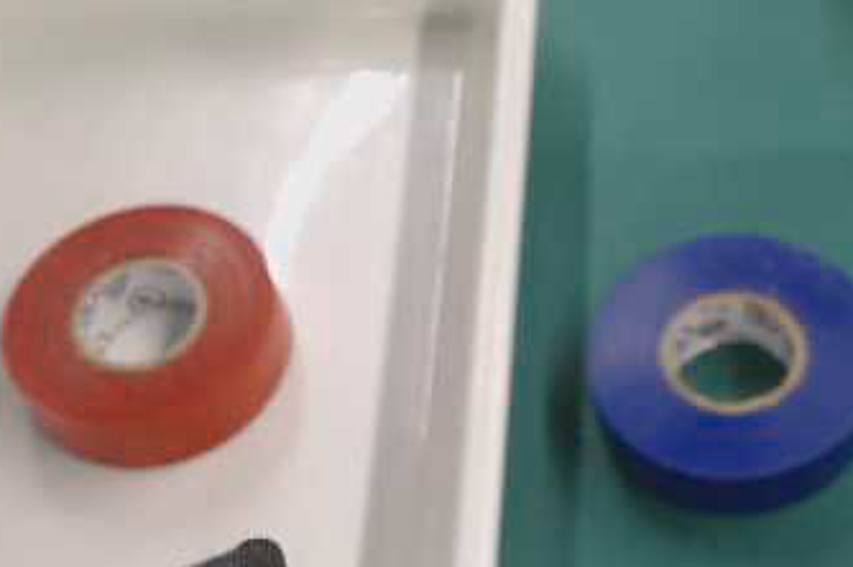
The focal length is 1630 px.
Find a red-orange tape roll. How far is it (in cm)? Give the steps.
Location: (146, 335)
Endpoints: (27, 397), (269, 276)
Apparent size = √((269 − 27)² + (397 − 276)²) = 271 px
Actual size ≈ 7.0 cm
Depth = focal length × actual size ÷ apparent size = 1630 × 7.0 ÷ 271 = 42.1 cm
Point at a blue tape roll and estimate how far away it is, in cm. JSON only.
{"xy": [759, 453], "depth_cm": 39.8}
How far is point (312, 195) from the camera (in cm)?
47.5
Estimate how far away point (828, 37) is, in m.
0.487
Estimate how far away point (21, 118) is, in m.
0.500
